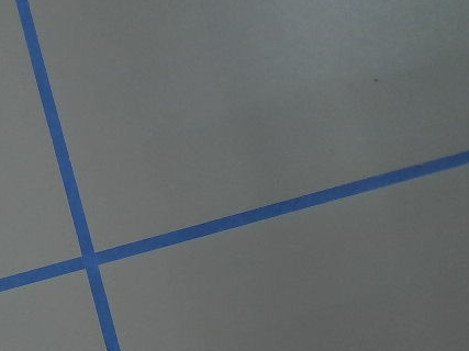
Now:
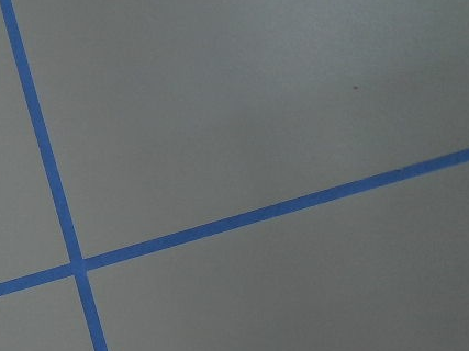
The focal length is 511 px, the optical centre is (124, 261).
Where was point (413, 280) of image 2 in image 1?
[433, 278]
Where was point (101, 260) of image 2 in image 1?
[114, 253]
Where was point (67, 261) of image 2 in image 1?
[79, 254]
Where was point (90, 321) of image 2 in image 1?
[102, 316]
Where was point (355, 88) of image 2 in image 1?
[376, 80]
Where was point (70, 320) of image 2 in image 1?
[82, 314]
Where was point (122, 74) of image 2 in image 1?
[137, 63]
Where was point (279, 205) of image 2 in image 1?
[297, 200]
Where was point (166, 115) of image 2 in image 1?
[182, 106]
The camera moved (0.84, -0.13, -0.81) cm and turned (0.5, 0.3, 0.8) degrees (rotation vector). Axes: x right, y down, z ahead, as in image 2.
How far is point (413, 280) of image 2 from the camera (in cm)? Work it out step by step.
In image 1: (433, 278)
Lens distortion: small
Without the rotation = (433, 278) rotated by (-0.5, -0.3, -0.8) degrees = (430, 278)
Disparity in x = 430 - 413 = 17 px
Pixels from centre = 430 - 124 = 306 px
Depth = (focal length * move right - pixels from centre * move ahead) / disparity = (511 * 0.84 - 306 * (-0.81)) / 17 = (429.24 - (-247.86)) / 17 = 677.1 / 17 = 39.8 cm
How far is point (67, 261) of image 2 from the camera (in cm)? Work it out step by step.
In image 1: (79, 254)
Lens distortion: small
Without the rotation = (79, 254) rotated by (-0.5, -0.3, -0.8) degrees = (76, 259)
Disparity in x = 76 - 67 = 9 px, too small to triangulate
Depth by eye: about 40.5 cm
